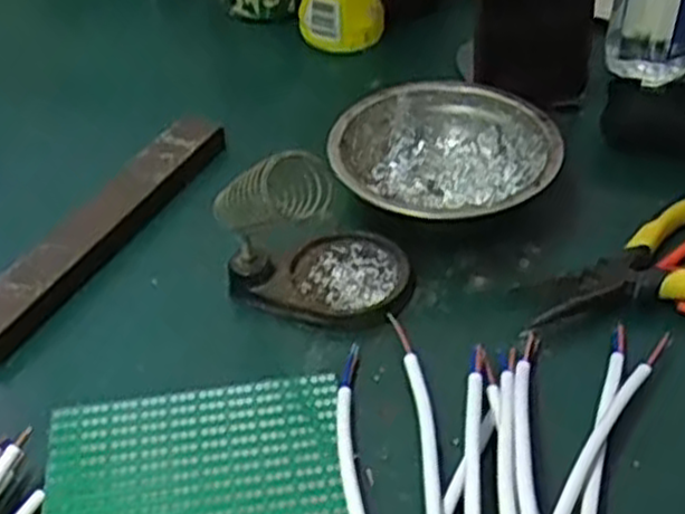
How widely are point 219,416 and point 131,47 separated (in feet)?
1.53

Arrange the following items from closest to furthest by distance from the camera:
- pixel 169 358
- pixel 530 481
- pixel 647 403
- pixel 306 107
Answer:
pixel 530 481 < pixel 647 403 < pixel 169 358 < pixel 306 107

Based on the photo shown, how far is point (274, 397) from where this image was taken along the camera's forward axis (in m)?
0.40

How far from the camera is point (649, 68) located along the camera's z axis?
56.8 cm

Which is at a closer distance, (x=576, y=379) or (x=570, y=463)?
(x=570, y=463)

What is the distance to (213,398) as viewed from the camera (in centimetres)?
39.5

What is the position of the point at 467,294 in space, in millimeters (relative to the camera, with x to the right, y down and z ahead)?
(65, 20, 446)

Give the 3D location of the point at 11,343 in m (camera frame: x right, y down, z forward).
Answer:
(-0.161, 0.042, 0.421)

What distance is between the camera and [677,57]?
0.56 meters

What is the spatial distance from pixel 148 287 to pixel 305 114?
8.02 inches

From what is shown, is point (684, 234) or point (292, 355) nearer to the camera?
point (292, 355)

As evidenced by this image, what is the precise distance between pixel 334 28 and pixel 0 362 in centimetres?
32.8

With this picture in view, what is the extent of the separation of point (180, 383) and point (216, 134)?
0.19 m

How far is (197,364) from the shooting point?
1.377 feet

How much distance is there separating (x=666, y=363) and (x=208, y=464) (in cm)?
21.5

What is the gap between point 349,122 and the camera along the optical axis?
494mm

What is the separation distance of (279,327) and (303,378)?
4.0cm

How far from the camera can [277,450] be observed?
374 mm

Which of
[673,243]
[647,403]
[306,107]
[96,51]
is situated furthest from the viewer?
[96,51]

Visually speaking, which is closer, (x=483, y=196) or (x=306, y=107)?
(x=483, y=196)

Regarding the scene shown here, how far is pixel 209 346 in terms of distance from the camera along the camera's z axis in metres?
0.43

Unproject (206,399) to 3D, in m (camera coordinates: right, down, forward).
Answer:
(-0.062, 0.065, 0.394)

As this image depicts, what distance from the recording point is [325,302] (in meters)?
0.44
